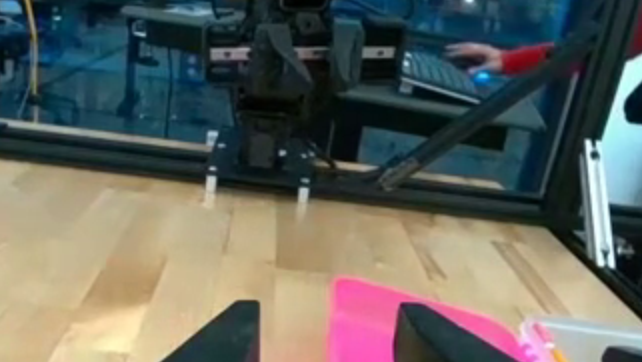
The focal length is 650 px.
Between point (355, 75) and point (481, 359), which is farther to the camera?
point (355, 75)

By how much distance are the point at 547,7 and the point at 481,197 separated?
2.527m

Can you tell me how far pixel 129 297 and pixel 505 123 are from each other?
0.531m

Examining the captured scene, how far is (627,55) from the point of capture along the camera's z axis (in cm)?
74.6

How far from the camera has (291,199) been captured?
0.762m

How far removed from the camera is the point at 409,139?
1.118 metres

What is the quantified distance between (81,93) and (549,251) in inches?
107.37

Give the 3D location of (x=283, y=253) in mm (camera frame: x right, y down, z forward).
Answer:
(-37, 68, 607)

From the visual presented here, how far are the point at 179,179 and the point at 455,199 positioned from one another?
0.338m

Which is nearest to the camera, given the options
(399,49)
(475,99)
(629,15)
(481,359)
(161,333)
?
(481,359)

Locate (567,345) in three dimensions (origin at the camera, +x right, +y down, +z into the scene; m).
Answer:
(0.179, 0.121, 0.481)

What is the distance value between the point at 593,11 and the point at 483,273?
0.325m

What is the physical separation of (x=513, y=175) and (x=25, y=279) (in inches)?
25.03

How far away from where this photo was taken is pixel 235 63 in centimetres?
57.8

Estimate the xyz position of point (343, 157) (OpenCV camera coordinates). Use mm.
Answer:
(36, -41, 1160)

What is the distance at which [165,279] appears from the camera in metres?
0.514

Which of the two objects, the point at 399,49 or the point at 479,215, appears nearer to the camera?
the point at 399,49

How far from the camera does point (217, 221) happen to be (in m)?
0.654

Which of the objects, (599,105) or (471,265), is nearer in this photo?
(471,265)

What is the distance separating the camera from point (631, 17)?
727 millimetres

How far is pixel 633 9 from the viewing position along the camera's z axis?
72.5cm

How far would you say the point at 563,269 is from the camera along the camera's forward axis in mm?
687

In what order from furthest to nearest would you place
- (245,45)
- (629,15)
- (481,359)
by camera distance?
(629,15)
(245,45)
(481,359)
